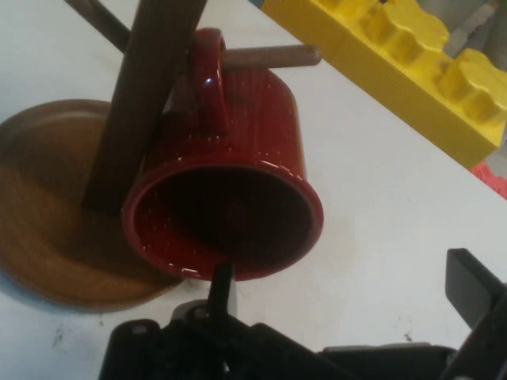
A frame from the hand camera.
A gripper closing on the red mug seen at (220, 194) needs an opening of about 0.084 metres.
